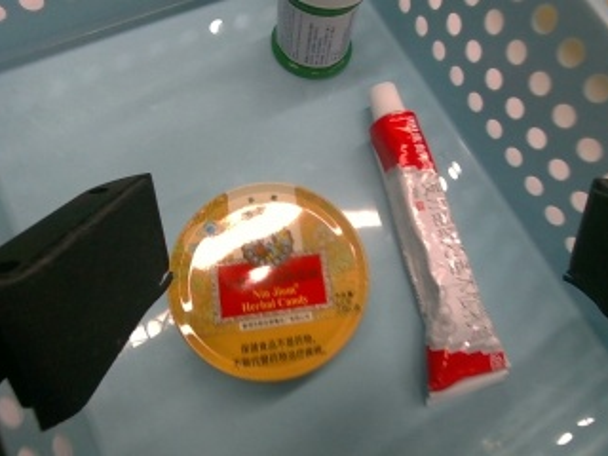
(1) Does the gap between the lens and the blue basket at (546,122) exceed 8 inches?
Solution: No.
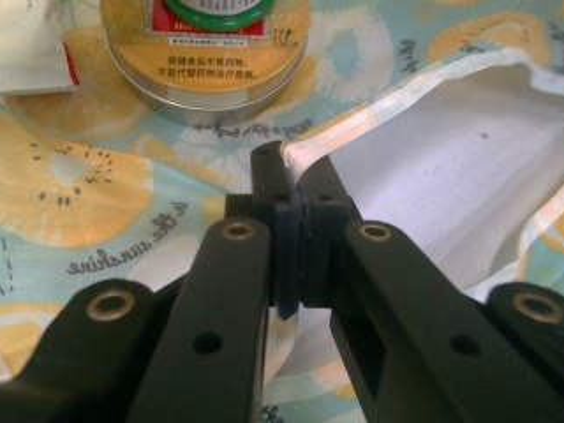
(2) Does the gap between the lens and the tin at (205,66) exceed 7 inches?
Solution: No.
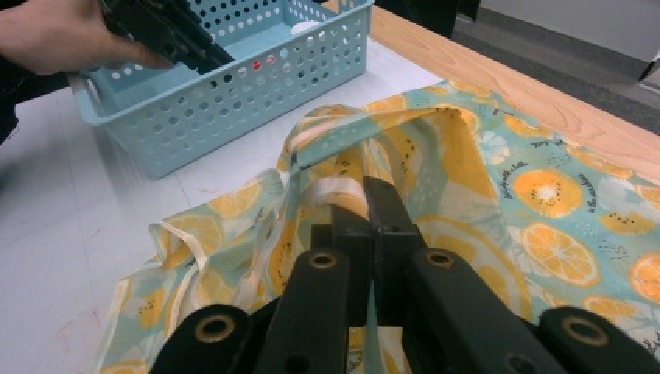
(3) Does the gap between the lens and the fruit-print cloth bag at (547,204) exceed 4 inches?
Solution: Yes.
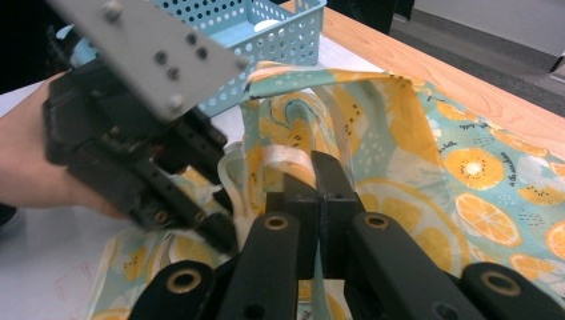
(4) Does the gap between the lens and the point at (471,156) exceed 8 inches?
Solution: Yes.
